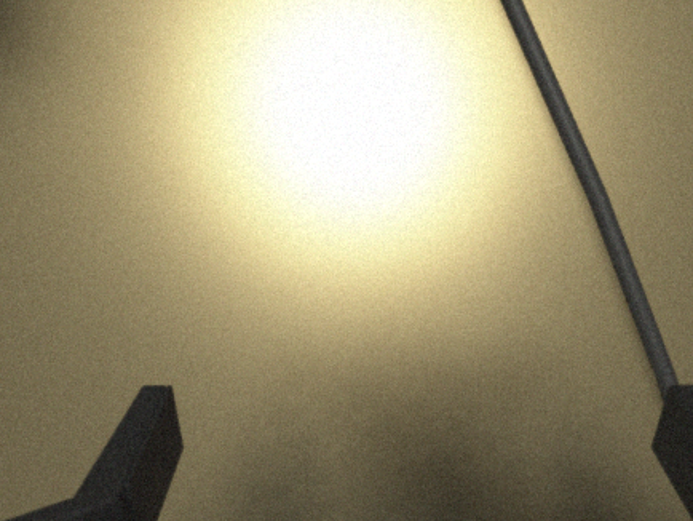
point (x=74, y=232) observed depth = 19.6 cm
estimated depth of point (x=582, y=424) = 18.2 cm
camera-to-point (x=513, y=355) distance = 18.5 cm
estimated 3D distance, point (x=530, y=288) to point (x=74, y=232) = 14.0 cm
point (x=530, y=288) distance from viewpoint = 18.5 cm
